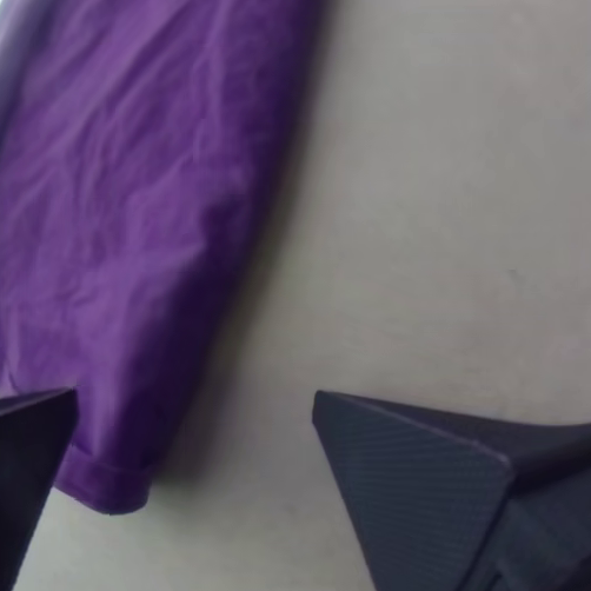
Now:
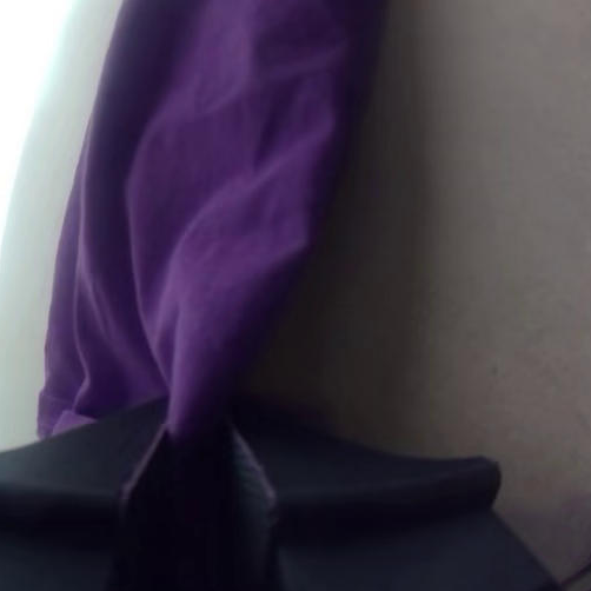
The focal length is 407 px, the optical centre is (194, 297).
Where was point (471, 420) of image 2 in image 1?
[230, 368]
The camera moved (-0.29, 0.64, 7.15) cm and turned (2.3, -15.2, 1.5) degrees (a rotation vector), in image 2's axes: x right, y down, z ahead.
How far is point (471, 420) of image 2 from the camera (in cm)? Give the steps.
Same point in image 1: (230, 368)
Lens distortion: too large to triangulate
Depth by eye ≈ 6.2 cm
